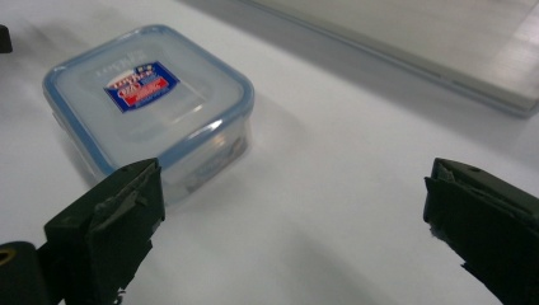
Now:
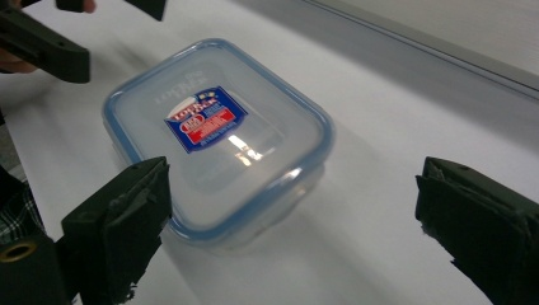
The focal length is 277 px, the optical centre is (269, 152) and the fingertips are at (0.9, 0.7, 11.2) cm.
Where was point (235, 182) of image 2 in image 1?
[163, 133]
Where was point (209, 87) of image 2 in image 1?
[147, 61]
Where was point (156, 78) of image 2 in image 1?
[100, 56]
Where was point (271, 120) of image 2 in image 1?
[200, 85]
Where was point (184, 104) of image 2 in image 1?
[124, 75]
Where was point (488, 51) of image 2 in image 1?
[396, 42]
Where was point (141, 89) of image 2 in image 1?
[84, 65]
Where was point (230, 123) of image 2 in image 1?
[163, 89]
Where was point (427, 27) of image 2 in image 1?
[347, 23]
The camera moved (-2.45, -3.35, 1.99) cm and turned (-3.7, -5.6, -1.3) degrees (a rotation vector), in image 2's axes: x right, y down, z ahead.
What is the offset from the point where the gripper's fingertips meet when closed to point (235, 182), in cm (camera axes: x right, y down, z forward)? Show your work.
Match in image 1: (163, 133)
Lens distortion: small
Without the rotation = (163, 133) rotated by (3.7, 5.6, 1.3) degrees = (193, 114)
Disparity in y = 114 - 182 = -68 px
Pixels from centre = 114 - 152 = -38 px
Depth = (focal length · move down - pixels from centre · move ahead) / disparity = (277 · (-3.35) - (-38) · 1.99) / (-68) = (-927.95 - (-75.62)) / (-68) = -852.33 / (-68) = 12.5 cm
Right of the camera = (x - centre x) · depth / focal length = (235 - 269) · 12.5 / 277 = -1.5 cm
Down from the camera = (y - centre y) · depth / focal length = (182 - 152) · 12.5 / 277 = 1.4 cm
From the fingertips = (right, down, depth) - fingertips = (-1.5, 1.4, 12.5) - (0.9, 0.7, 11.2) = (-2.4, 0.7, 1.3) cm
Between the fingers? maybe
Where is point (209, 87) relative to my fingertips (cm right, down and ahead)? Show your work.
Match in image 1: (147, 61)
Lens distortion: small
Without the rotation = (147, 61) rotated by (3.7, 5.6, 1.3) degrees = (178, 42)
Disparity in y = 42 - 87 = -45 px
Pixels from centre = 42 - 152 = -110 px
Depth = (focal length · move down - pixels from centre · move ahead) / disparity = (277 · (-3.35) - (-110) · 1.99) / (-45) = (-927.95 - (-218.9)) / (-45) = -709.05 / (-45) = 15.8 cm
Right of the camera = (x - centre x) · depth / focal length = (209 - 269) · 15.8 / 277 = -3.4 cm
Down from the camera = (y - centre y) · depth / focal length = (87 - 152) · 15.8 / 277 = -3.7 cm
From the fingertips = (right, down, depth) - fingertips = (-3.4, -3.7, 15.8) - (0.9, 0.7, 11.2) = (-4.3, -4.4, 4.6) cm
Between the fingers? no
